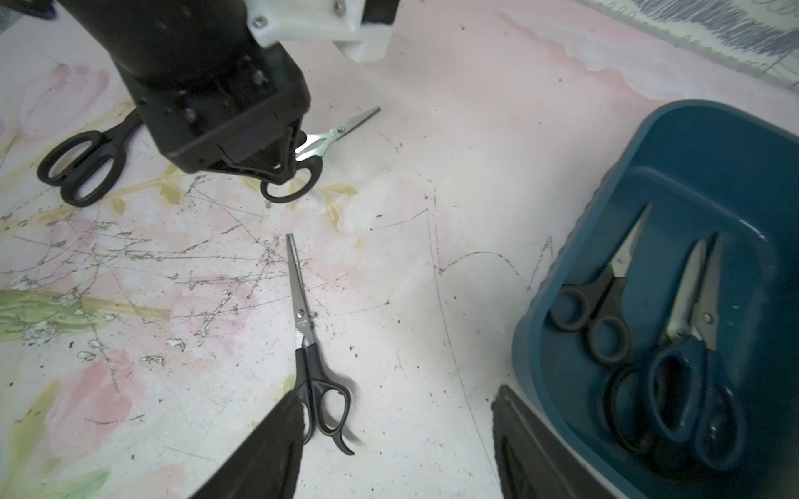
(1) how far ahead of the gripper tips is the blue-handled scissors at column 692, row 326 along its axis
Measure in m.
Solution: approx. 0.094 m
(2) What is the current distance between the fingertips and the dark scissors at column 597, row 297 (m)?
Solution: approx. 0.193 m
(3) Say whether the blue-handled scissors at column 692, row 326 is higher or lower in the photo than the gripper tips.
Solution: higher
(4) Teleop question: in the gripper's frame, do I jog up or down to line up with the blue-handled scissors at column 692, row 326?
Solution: down
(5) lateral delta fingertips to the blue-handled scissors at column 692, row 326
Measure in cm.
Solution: right: 21.2 cm
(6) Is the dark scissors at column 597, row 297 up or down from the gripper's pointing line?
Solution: down
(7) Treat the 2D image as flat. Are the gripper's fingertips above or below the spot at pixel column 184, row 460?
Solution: above
